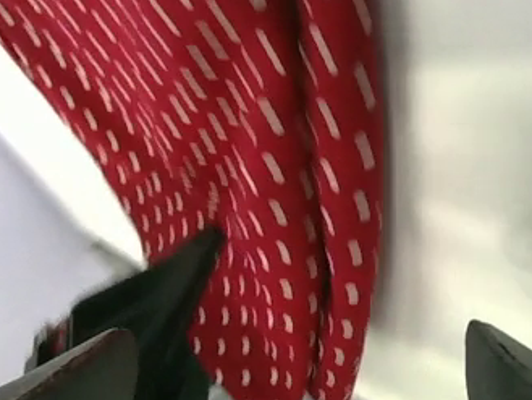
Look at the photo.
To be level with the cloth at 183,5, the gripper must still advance 6.5 centimeters.
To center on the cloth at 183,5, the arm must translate left.
